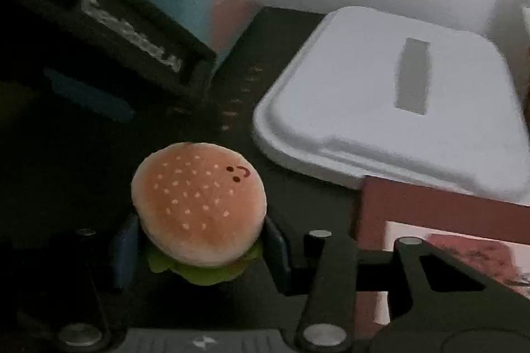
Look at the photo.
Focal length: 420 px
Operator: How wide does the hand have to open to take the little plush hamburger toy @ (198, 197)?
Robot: Approximately 3.8 centimeters
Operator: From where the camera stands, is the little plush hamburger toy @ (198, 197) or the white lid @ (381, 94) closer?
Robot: The little plush hamburger toy
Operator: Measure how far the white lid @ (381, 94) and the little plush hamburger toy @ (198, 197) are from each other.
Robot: Approximately 21.1 centimeters
